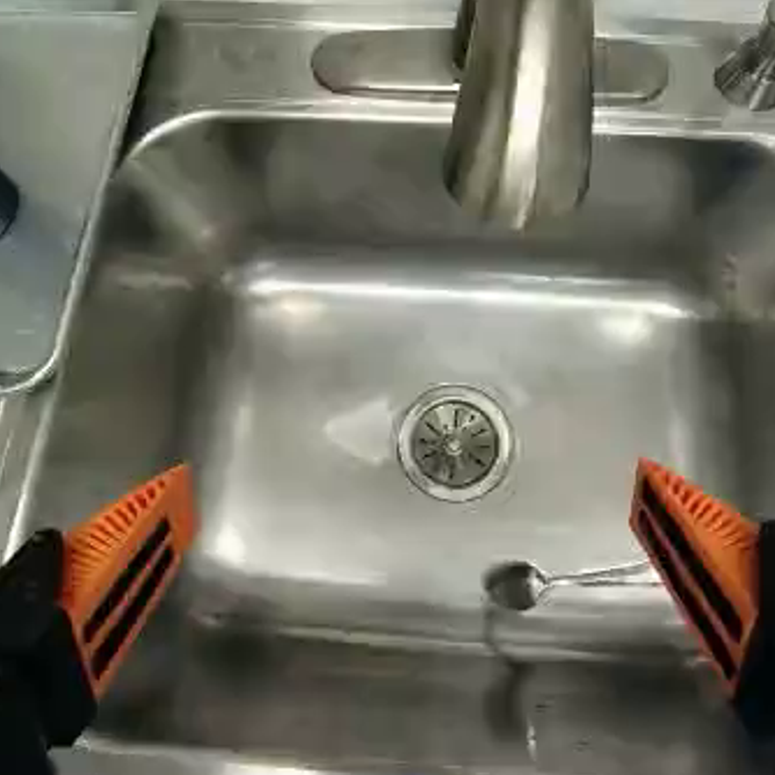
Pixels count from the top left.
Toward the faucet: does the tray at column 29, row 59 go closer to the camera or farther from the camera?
Closer
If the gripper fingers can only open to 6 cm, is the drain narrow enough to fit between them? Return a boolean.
False
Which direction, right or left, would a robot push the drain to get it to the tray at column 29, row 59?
Left
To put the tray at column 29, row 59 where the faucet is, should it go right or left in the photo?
Right
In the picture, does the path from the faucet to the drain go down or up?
Down
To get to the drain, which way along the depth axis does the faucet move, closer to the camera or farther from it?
Farther
